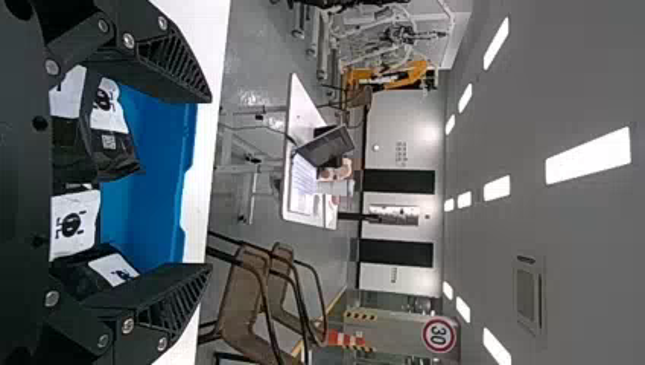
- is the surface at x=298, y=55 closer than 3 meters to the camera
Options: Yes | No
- No
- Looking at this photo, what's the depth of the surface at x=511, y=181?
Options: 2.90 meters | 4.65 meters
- 4.65 meters
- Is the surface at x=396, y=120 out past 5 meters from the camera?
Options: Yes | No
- Yes
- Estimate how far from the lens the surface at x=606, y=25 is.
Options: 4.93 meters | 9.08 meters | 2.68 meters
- 2.68 meters
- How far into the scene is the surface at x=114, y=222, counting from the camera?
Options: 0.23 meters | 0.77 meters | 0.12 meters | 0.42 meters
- 0.42 meters
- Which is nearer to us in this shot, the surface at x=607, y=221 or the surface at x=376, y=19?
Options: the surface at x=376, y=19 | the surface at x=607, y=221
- the surface at x=607, y=221
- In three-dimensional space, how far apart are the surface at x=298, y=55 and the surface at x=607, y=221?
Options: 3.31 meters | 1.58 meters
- 3.31 meters
